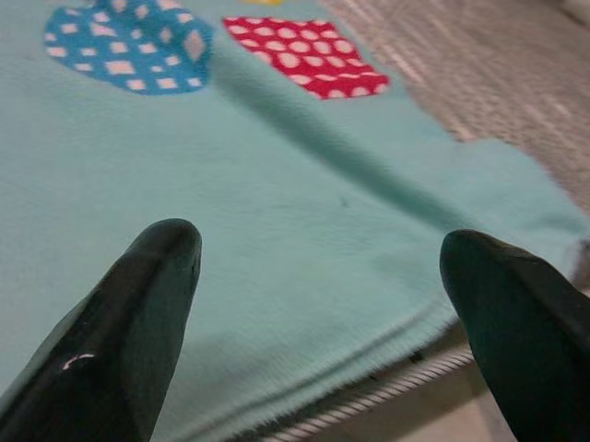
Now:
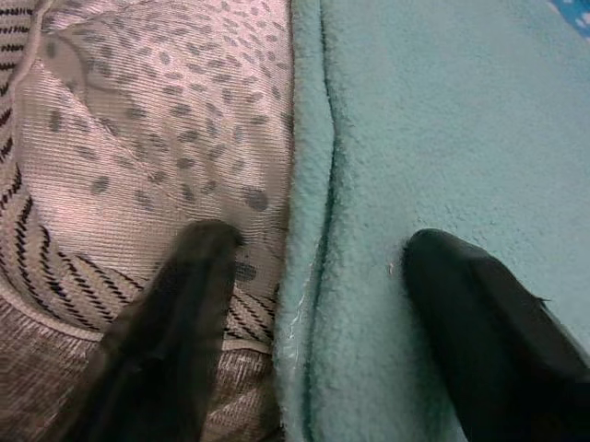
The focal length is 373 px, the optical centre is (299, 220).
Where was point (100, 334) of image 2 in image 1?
out of view
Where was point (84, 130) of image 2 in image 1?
out of view
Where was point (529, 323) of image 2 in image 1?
on the gripper
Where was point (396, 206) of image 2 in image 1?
out of view
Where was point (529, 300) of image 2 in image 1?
on the gripper
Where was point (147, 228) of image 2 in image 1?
out of view
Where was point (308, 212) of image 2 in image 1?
out of view
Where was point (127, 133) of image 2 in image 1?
out of view
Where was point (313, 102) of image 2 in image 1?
out of view
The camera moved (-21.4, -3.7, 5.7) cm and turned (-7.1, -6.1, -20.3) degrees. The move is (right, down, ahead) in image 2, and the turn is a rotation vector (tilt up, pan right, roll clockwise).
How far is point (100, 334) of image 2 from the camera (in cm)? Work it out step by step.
Same point in image 1: out of view, so can't triangulate
Estimated depth: about 7.9 cm
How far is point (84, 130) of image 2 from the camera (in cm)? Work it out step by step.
Same point in image 1: out of view, so can't triangulate
Estimated depth: about 8.9 cm
